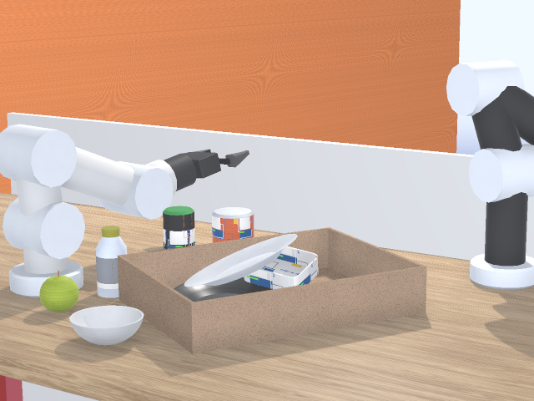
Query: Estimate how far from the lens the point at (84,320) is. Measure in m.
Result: Close to 1.73 m.
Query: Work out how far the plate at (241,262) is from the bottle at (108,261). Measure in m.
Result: The distance is about 0.22 m.
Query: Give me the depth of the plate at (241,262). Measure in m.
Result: The depth is 1.88 m.
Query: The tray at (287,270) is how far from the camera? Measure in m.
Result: The tray at (287,270) sits about 1.92 m away.
